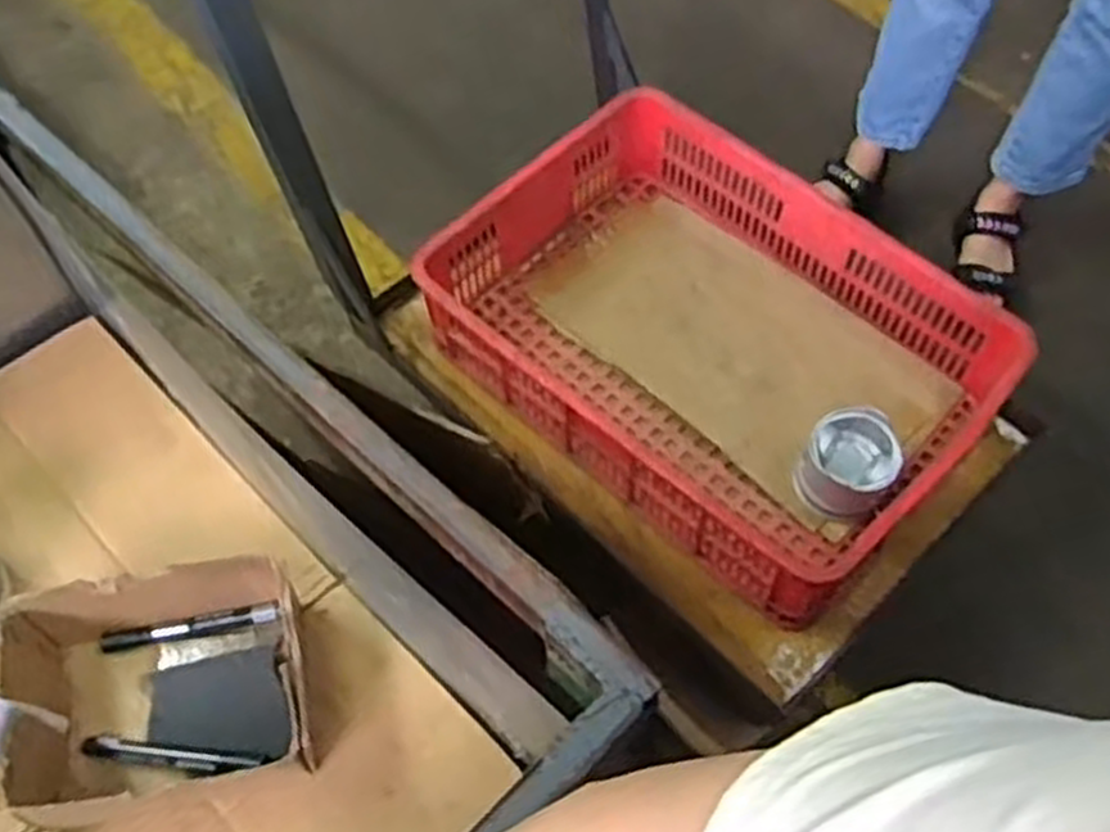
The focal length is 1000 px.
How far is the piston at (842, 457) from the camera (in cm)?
115.4
